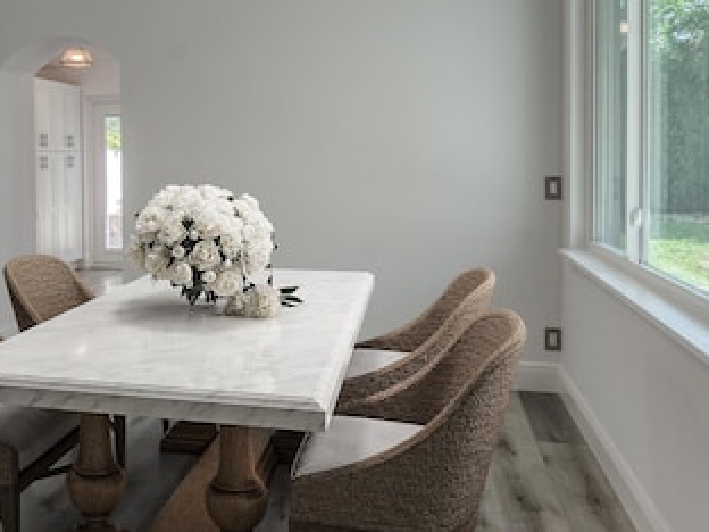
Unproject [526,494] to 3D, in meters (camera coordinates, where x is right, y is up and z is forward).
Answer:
(0.60, -0.83, 3.10)

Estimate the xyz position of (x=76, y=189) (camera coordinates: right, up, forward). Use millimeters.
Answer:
(-3112, 840, 8238)

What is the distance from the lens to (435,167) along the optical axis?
442cm

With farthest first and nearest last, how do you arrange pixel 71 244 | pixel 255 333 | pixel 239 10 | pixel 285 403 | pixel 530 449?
pixel 71 244 → pixel 239 10 → pixel 530 449 → pixel 255 333 → pixel 285 403

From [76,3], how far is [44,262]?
2.11 meters

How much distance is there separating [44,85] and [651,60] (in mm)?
6110

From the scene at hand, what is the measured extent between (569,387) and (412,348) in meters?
1.43

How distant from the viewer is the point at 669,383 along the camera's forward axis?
2.54m

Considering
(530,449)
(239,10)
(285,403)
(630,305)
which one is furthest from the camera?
(239,10)

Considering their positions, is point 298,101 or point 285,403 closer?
point 285,403

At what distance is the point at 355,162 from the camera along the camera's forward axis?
4.46m

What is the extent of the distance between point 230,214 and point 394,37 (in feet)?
7.54

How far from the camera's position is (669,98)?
2872 mm

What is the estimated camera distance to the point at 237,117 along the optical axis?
4.48 metres

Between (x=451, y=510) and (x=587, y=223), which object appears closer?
(x=451, y=510)

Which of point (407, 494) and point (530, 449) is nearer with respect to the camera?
point (407, 494)

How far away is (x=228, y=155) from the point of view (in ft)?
14.8

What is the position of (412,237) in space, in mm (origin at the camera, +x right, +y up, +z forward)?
(305, 170, 4476)

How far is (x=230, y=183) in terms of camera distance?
454 cm

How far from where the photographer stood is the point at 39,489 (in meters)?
2.85

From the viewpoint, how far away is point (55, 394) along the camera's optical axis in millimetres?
1769

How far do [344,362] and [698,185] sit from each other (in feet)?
4.25

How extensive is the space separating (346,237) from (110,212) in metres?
4.92
